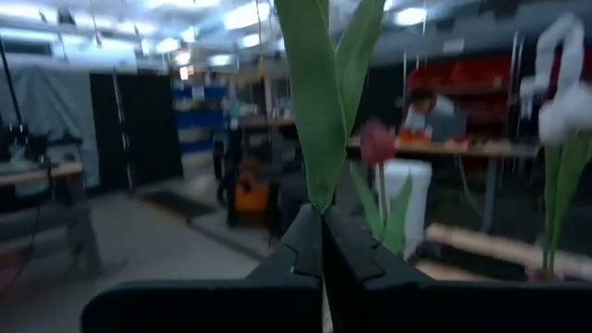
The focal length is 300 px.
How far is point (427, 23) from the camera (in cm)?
390.1
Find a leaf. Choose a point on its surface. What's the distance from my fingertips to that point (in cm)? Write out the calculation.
Where the fingertips would meet: pixel (325, 221), depth ≈ 11.0 cm
Leaf: pixel (301, 43), depth ≈ 10.1 cm
Forward = object depth - fingertip depth = 10.1 - 11.0 = -0.9 cm
Right of the fingertips ≈ -0.9 cm
Down from the fingertips ≈ -6.2 cm
Total distance = √(forward² + right² + down²) = √((-0.9)² + (-0.9)² + (-6.2)²) = 6.3 cm
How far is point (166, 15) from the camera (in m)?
4.711
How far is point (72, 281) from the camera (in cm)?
211.7
